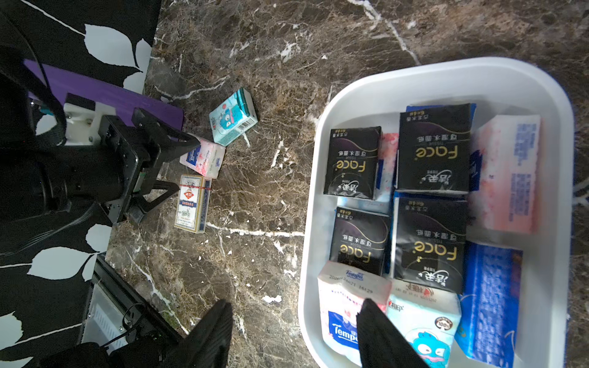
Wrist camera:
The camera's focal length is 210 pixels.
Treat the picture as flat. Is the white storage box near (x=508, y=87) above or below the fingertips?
The white storage box near (x=508, y=87) appears above the fingertips in the picture.
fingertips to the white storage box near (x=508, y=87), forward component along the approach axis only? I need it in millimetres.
Something like 99 millimetres.
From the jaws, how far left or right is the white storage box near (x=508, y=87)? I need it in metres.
0.151 metres right, approximately.
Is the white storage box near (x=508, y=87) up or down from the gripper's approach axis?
Move up.
